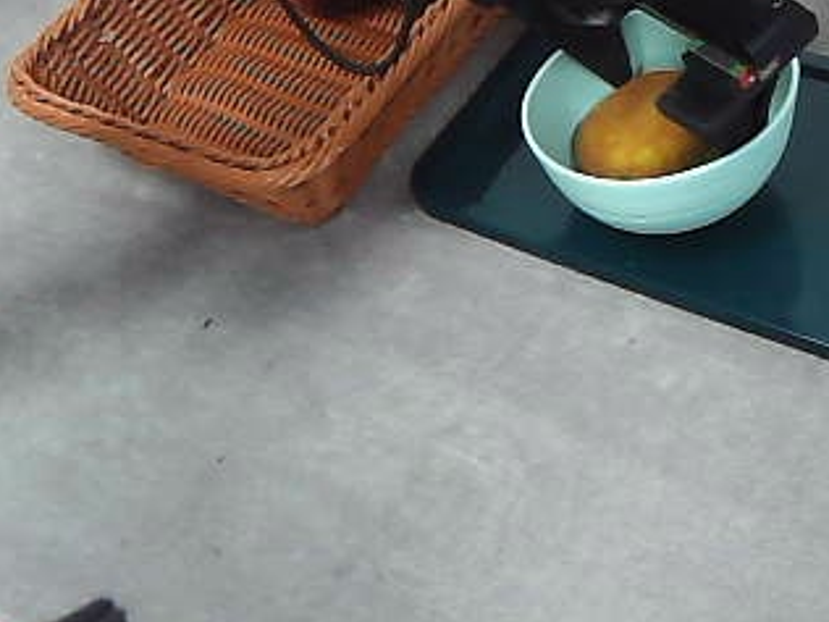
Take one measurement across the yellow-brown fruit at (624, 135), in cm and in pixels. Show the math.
True span ~ 4.6 cm
Edge pixels: (574, 156), (669, 118)
Span in the image = sqrt((669 - 574)**2 + (156 - 118)**2) = 102 px
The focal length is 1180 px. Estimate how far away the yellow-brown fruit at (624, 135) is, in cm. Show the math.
Depth = focal length * true span / span in the image = 1180 * 4.6 / 102 = 53.2 cm
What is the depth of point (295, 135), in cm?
60.2
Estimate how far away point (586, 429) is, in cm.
48.1
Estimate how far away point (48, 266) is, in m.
0.585
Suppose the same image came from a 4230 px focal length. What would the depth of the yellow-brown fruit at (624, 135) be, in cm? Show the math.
Depth = focal length * true span / span in the image = 4230 * 4.6 / 102 = 190.8 cm
